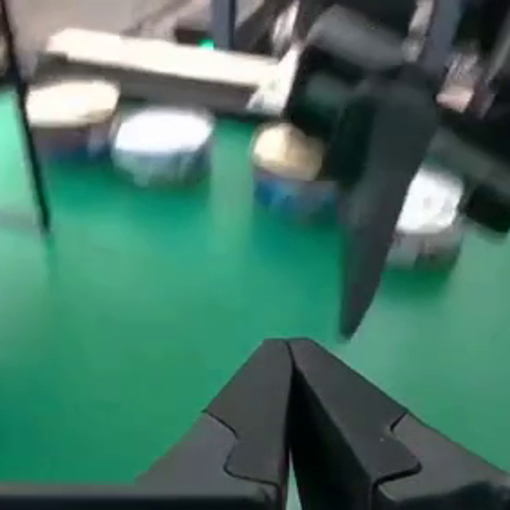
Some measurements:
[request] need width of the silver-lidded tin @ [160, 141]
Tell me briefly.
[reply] It's about 77 millimeters across.
